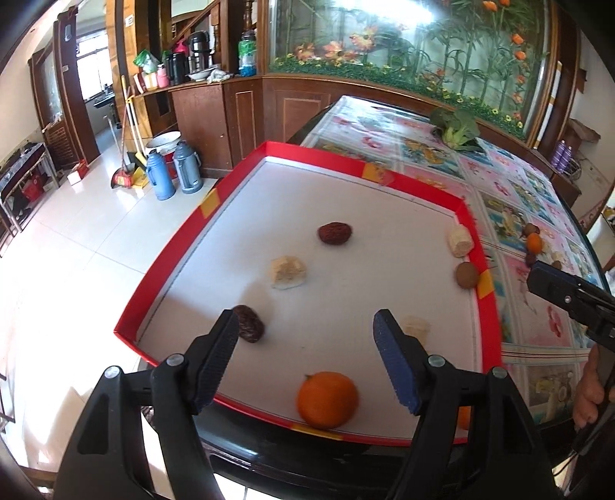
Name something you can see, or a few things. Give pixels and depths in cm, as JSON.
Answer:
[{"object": "pale chunk", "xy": [286, 272], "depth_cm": 15.5}, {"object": "dark date", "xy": [250, 324], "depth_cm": 13.2}, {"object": "orange", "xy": [328, 399], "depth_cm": 9.6}, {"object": "brown round fruit", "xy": [467, 275], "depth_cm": 17.4}, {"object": "red-rimmed tray", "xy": [161, 277], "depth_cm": 14.6}]

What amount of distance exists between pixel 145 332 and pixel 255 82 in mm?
1413

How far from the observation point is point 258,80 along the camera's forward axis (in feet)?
3.531

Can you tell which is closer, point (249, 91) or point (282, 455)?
point (282, 455)

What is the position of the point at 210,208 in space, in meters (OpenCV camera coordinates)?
(-0.081, -0.039, 0.191)

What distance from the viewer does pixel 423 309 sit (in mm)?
164

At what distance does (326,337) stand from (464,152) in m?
0.532

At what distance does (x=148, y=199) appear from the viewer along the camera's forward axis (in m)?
1.392

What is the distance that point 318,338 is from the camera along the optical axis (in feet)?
0.472

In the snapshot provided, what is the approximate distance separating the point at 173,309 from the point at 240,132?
1.420 metres

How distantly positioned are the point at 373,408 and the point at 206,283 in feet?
0.465

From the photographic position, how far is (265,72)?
1063 mm

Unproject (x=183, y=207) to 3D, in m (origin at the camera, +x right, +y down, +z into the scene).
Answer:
(-0.769, -0.294, 1.335)

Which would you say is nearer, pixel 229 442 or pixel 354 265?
pixel 229 442

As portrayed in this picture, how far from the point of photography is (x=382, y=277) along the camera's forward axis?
18.0cm

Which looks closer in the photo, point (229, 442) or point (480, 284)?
point (229, 442)

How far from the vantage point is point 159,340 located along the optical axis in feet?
0.427

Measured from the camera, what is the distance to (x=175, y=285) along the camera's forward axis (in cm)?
15.8
